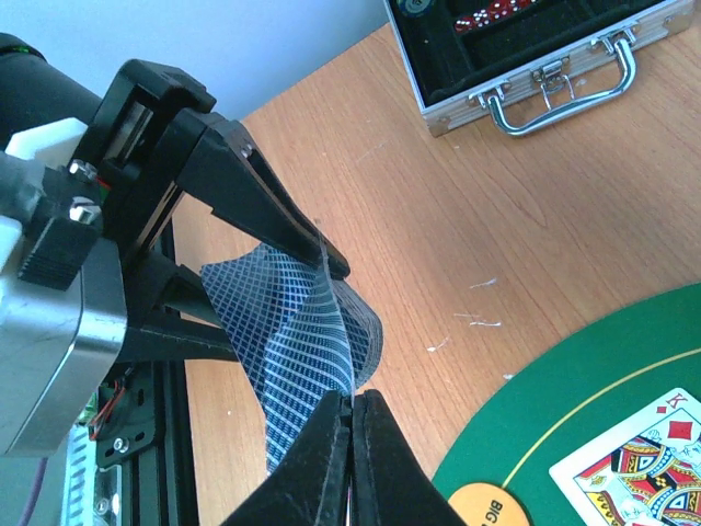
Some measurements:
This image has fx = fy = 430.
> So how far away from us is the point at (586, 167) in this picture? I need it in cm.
30.9 centimetres
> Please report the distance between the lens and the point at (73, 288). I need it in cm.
8.4 centimetres
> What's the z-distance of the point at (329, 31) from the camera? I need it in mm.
540 millimetres
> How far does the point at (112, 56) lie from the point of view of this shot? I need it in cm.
49.2 centimetres
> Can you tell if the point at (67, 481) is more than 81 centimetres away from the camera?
No
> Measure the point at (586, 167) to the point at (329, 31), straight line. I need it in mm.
377 millimetres
